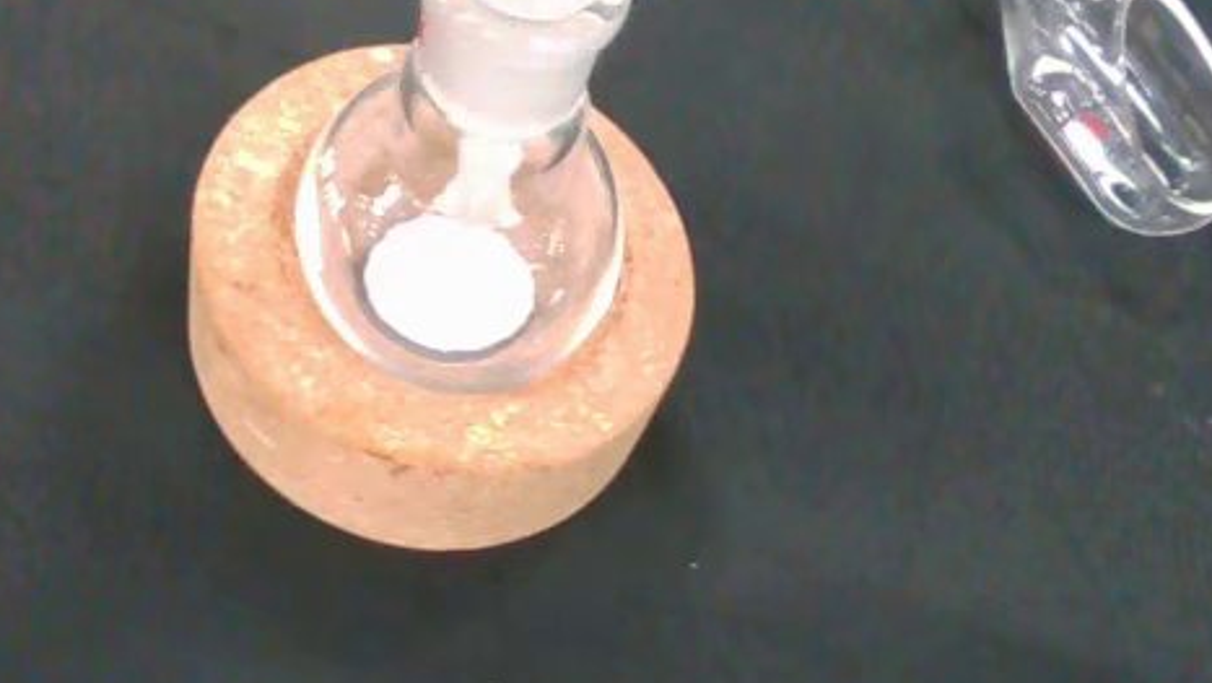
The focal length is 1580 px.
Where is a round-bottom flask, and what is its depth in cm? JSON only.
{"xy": [460, 235], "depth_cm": 23.2}
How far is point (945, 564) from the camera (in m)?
0.28
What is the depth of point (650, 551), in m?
0.27
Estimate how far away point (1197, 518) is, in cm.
30.5
